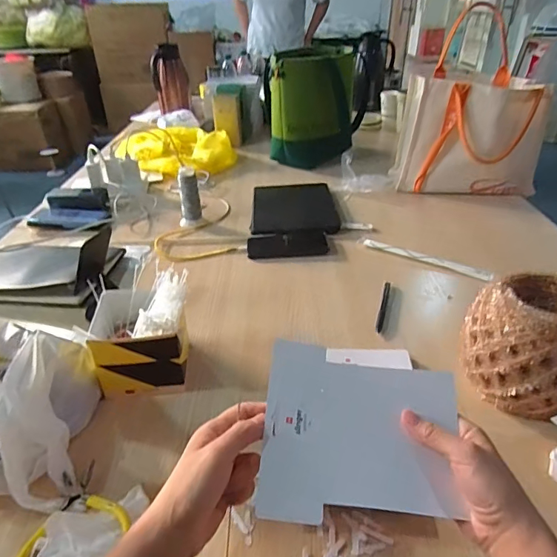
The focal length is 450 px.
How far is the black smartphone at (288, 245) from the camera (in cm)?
89.0
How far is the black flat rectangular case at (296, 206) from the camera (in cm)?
102.3
